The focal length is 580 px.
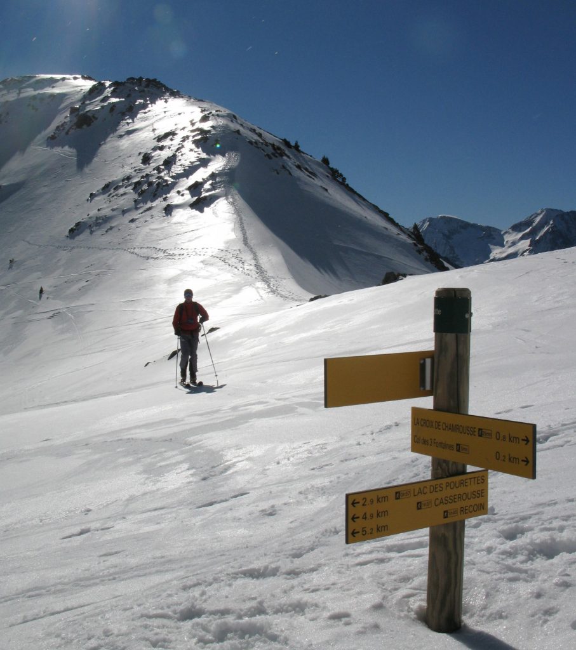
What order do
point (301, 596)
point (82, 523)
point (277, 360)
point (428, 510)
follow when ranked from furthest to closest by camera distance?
point (277, 360), point (82, 523), point (301, 596), point (428, 510)

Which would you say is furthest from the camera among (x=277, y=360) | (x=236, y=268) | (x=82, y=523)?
(x=236, y=268)

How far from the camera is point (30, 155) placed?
216 feet

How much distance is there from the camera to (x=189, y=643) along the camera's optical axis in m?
2.62

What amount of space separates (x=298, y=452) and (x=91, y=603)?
98.5 inches

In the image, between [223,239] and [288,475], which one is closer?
[288,475]

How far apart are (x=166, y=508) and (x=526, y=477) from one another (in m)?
2.95

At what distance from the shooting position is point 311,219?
45.5 metres

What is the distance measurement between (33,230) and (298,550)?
4962 centimetres

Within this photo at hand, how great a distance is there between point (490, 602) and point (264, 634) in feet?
3.52

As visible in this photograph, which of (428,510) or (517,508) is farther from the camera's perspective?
(517,508)

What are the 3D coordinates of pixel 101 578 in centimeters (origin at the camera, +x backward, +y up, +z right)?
(-333, -144, -106)

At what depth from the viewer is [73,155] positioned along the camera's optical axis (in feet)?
200

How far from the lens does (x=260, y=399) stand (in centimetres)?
795

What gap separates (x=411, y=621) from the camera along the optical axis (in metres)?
2.69

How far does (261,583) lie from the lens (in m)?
3.09

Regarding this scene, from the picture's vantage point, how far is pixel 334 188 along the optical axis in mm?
58594

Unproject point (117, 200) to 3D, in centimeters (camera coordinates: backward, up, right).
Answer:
(-4869, 1034, -1423)

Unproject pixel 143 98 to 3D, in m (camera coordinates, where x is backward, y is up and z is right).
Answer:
(-70.06, 27.14, -17.28)

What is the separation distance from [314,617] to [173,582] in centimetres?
86

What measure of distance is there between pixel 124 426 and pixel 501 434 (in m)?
6.04

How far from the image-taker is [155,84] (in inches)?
2913

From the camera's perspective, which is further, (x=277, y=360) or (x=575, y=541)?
(x=277, y=360)
